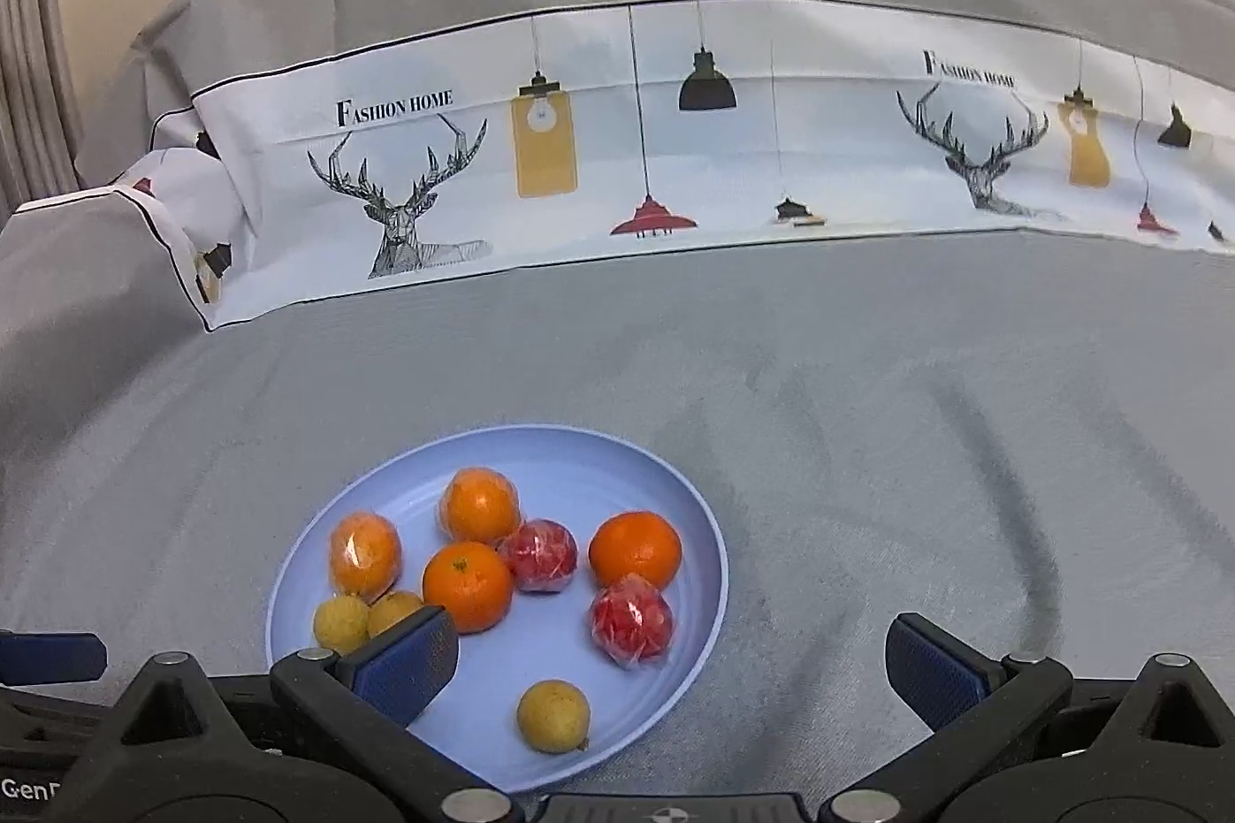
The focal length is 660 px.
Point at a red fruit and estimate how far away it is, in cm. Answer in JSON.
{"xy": [538, 554], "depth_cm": 27.1}
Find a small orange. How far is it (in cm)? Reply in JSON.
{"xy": [465, 578], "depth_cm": 25.6}
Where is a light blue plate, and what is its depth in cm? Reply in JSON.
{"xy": [578, 478], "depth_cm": 33.0}
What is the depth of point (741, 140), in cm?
62.3
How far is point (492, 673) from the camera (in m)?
0.252
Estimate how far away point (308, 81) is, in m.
0.546
